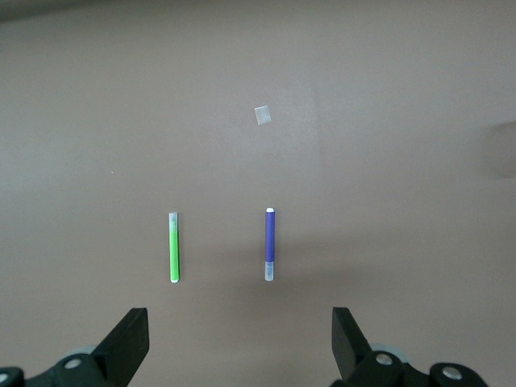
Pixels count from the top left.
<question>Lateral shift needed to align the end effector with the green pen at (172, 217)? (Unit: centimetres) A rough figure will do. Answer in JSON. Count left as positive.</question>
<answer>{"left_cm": 15}</answer>
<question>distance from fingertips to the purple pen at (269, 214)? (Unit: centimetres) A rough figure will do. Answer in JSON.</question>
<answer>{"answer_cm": 39}</answer>
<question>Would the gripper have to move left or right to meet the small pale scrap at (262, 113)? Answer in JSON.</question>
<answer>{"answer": "right"}</answer>
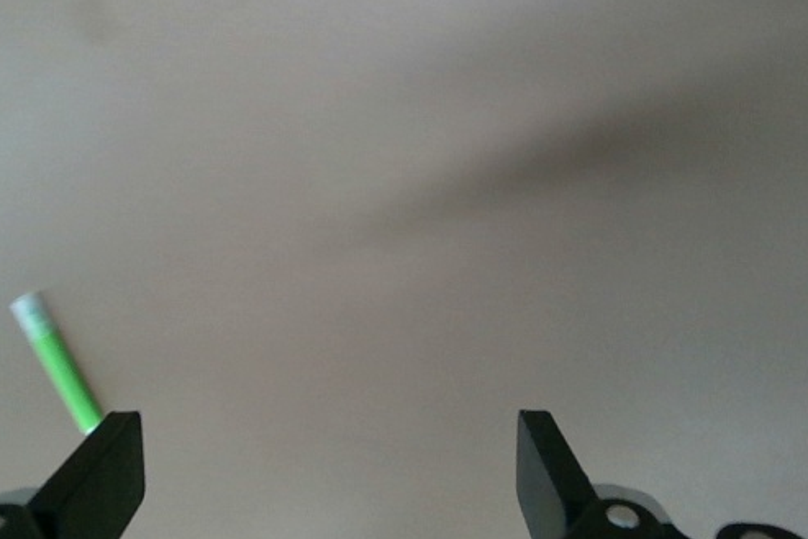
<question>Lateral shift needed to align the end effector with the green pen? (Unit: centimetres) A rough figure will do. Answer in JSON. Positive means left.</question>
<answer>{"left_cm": 27}</answer>
